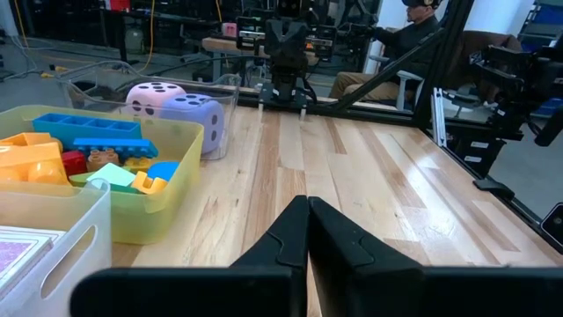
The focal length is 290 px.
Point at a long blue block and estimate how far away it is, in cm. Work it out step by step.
Pixel: (67, 127)
Opposite edges: (33, 128), (131, 139)
Size in the image = √((131 - 33)² + (139 - 128)²) = 99 px
Physical size ≈ 12.5 cm
Depth = focal length · physical size / size in the image = 290 · 12.5 / 99 = 36.6 cm
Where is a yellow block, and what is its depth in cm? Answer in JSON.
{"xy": [24, 139], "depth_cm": 33.0}
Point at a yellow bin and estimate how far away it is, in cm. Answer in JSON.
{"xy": [143, 212], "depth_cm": 27.0}
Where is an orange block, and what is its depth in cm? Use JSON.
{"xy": [30, 163], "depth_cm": 28.0}
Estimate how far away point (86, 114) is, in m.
0.40
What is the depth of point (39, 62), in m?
3.48
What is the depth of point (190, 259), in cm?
28.2
